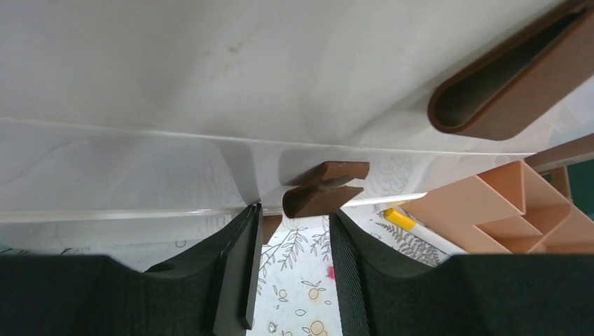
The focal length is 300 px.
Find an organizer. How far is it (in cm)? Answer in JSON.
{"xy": [500, 213], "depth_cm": 26.4}
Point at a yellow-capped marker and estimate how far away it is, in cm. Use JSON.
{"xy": [398, 218], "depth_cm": 29.4}
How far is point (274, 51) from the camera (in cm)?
5.5
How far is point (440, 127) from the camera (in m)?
0.069
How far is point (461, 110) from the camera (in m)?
0.066
